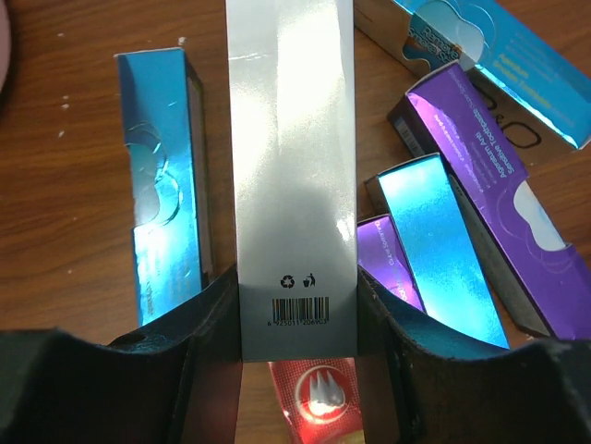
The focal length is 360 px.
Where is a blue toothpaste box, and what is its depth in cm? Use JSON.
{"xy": [161, 85], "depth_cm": 21.0}
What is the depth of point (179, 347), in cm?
6.7
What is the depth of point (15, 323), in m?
0.251
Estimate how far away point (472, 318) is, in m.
0.210
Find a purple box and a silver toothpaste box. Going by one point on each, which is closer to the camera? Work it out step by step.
Purple box: at (380, 254), depth ≈ 21.2 cm
Silver toothpaste box: at (290, 48), depth ≈ 10.9 cm
Depths: 10.9 < 21.2
Closer: silver toothpaste box
